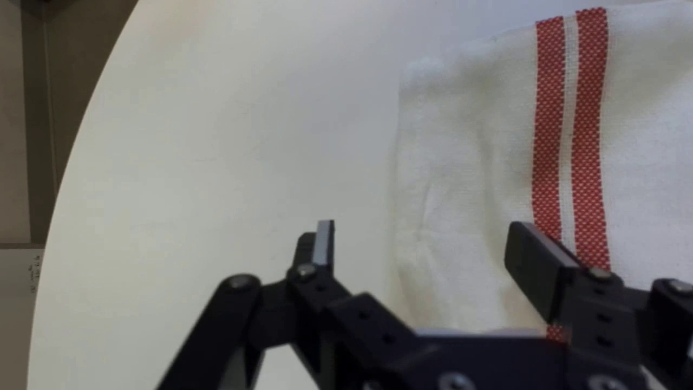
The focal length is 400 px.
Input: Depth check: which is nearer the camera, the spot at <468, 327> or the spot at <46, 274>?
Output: spot at <468, 327>
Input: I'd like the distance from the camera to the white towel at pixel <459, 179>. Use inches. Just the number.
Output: 7.8
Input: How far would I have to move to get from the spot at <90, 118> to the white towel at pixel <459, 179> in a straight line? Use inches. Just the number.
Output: 13.1
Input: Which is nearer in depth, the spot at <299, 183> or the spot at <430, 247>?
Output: spot at <430, 247>
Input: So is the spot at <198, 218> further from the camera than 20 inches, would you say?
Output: Nope.
